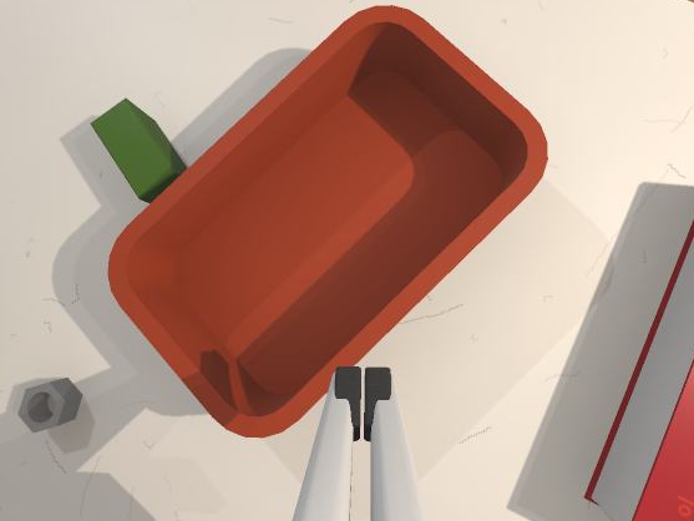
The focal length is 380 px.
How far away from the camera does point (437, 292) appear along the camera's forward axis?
0.169 metres

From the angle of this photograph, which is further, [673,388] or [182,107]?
[182,107]

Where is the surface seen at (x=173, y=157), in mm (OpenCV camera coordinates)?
(-79, -47, 177)

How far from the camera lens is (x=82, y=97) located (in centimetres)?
19.8

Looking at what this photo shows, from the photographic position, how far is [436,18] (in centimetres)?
18.2

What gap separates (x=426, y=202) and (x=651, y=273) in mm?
101

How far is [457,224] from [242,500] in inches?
6.01

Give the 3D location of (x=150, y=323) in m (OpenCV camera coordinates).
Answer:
(-0.072, 0.023, 0.144)

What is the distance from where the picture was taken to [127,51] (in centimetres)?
19.8

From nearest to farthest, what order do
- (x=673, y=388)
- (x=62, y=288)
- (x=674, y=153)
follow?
(x=673, y=388), (x=674, y=153), (x=62, y=288)

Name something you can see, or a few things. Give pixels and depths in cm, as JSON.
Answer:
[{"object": "block", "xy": [138, 150], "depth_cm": 16.6}, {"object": "tray", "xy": [324, 217], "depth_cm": 17.5}, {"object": "nut", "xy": [40, 409], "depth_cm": 17.9}]

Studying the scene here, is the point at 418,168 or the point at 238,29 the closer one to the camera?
the point at 418,168

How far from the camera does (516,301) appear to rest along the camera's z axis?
0.165 m

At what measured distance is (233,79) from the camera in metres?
0.190

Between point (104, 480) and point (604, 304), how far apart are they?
0.234 metres

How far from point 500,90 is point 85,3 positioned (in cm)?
21.8

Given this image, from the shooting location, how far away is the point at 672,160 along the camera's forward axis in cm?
16.4

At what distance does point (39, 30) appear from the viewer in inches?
8.06
